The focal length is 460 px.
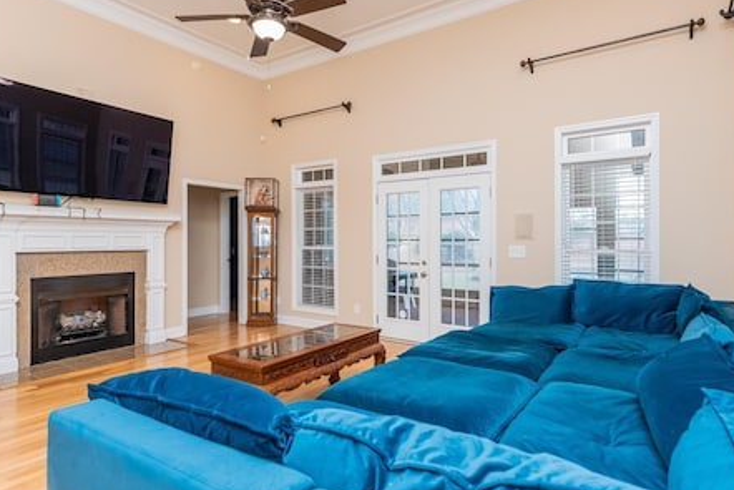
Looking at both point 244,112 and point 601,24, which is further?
point 244,112

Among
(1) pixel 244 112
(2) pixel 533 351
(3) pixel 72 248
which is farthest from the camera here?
(1) pixel 244 112

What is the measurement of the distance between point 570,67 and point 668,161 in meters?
1.32

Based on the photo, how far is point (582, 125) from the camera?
449 centimetres

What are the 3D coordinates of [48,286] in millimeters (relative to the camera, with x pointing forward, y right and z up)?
(4776, -3215, -426)

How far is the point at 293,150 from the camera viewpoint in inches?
266

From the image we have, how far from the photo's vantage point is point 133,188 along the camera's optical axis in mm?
5421

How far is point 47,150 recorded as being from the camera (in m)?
4.67

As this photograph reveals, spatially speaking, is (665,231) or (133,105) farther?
(133,105)

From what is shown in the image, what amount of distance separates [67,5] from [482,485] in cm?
606

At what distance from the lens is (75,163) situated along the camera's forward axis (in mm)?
4888

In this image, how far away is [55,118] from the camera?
470 cm

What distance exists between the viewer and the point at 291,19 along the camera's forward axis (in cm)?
380

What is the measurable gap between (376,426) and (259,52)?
12.7ft

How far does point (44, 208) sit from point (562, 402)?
16.2 feet

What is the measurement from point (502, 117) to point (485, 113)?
0.66ft

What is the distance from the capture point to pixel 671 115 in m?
4.09

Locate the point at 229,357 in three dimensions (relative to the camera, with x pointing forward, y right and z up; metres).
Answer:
(3.08, -0.90, -0.75)

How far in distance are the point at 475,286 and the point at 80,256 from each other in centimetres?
428

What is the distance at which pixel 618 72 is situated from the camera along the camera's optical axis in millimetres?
4328

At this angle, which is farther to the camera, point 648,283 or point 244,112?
point 244,112

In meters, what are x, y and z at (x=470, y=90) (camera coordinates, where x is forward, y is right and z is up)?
(5.21, 1.18, 1.74)

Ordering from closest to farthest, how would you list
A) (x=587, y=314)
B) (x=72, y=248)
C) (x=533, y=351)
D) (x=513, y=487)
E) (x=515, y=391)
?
(x=513, y=487), (x=515, y=391), (x=533, y=351), (x=587, y=314), (x=72, y=248)
